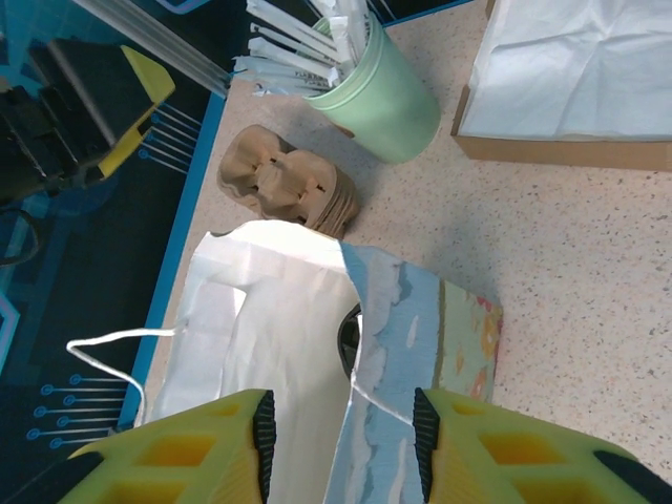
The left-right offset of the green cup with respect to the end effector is forty-five millimetres to the right.
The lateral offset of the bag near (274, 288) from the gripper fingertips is fifty-two millimetres to the left.
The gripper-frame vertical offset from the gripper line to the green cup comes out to twenty-two millimetres up.
